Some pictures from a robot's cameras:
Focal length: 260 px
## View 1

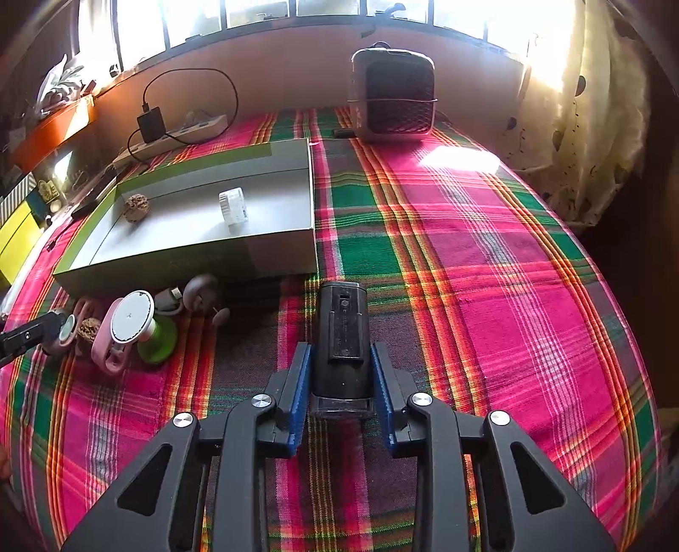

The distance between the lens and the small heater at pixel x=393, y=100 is 251 mm.
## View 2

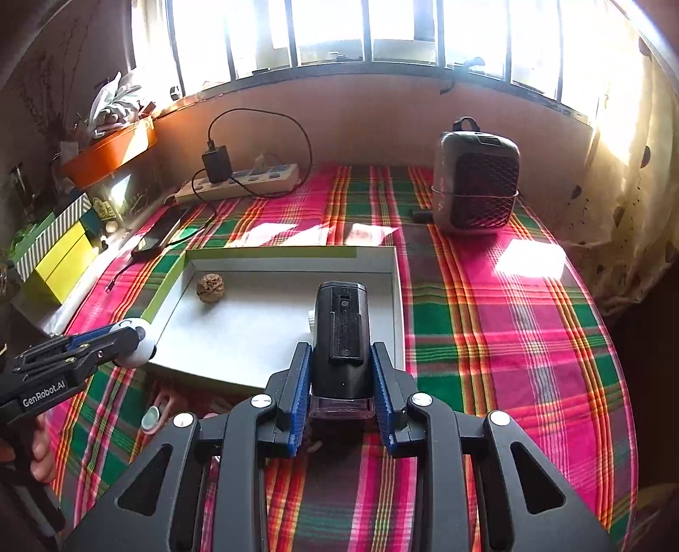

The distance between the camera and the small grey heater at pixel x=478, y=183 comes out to 248 mm.
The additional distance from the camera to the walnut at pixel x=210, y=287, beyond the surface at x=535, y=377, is 71 mm.
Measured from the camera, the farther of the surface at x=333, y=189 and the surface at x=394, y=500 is the surface at x=333, y=189.
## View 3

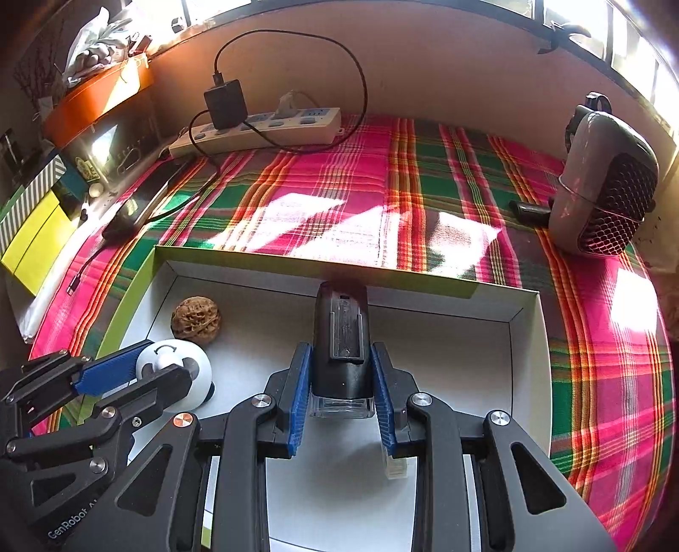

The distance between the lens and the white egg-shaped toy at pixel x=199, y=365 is 119 mm.
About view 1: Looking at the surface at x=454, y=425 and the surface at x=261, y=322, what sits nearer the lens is the surface at x=454, y=425.
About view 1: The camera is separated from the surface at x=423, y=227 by 190 mm.
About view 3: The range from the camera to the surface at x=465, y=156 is 253 mm.
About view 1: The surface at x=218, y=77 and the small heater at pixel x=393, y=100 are 392 mm apart.
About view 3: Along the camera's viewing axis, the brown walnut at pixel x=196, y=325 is 127 mm out.
